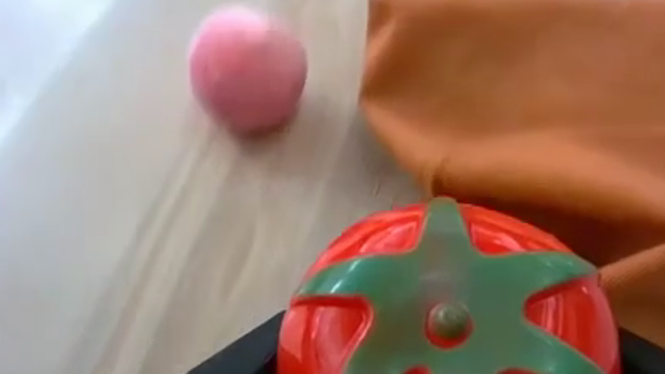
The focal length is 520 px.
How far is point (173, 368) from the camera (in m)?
0.13
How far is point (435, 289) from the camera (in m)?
0.08
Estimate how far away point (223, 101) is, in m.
0.14
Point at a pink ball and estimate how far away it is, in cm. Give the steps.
Location: (250, 69)
Opposite edges: (206, 110), (288, 29)
Apparent size = sqrt((288 - 206)^2 + (110 - 29)^2) = 115 px
Real size: about 3.2 cm
Distance = focal length * real size / apparent size = 520 * 3.2 / 115 = 14.5 cm
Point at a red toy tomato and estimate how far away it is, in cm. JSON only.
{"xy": [444, 361], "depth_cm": 7.2}
